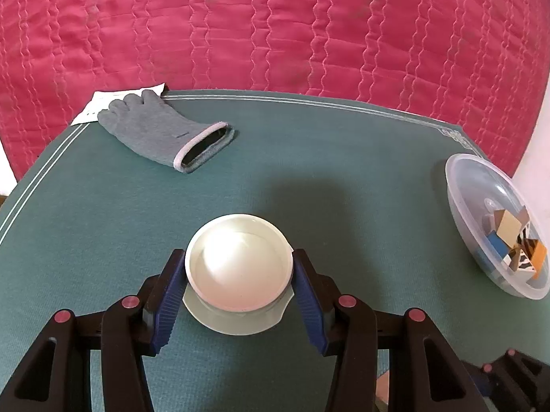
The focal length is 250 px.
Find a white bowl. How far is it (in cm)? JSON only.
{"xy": [238, 262], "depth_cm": 10.8}
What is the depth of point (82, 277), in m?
0.145
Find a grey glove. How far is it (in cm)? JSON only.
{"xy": [160, 134], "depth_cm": 25.7}
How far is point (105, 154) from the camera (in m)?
0.255
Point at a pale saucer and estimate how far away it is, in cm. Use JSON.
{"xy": [236, 320], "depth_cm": 10.3}
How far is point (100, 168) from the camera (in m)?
0.237
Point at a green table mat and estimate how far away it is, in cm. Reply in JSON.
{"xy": [120, 229], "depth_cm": 18.0}
